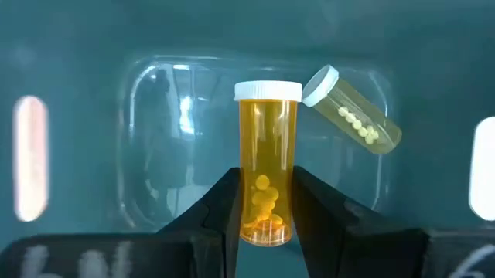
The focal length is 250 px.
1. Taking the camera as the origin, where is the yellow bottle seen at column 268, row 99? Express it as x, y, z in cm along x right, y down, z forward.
[0.8, -1.3, 8.7]
